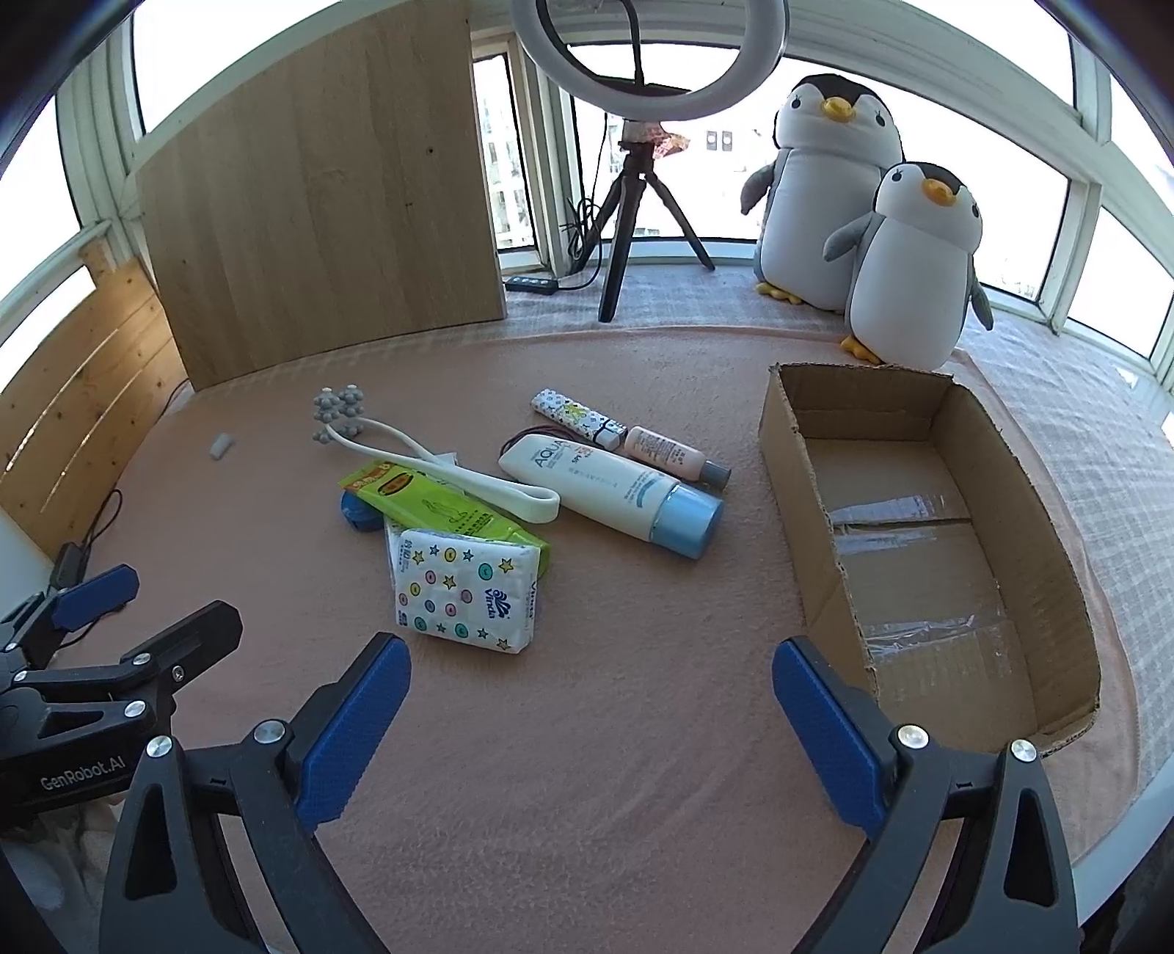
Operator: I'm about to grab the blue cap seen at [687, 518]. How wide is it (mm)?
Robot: Something like 32 mm.
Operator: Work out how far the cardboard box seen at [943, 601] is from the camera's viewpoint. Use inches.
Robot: Depth: 8.4 in.
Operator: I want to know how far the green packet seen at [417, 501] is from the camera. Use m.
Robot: The camera is 0.276 m from the green packet seen at [417, 501].
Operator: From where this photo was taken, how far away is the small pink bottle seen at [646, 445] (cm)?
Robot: The camera is 29.7 cm from the small pink bottle seen at [646, 445].
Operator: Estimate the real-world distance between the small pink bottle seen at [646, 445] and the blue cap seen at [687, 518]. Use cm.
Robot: That's roughly 7.2 cm.
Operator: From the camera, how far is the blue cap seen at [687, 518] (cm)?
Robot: I'd estimate 24.5 cm.
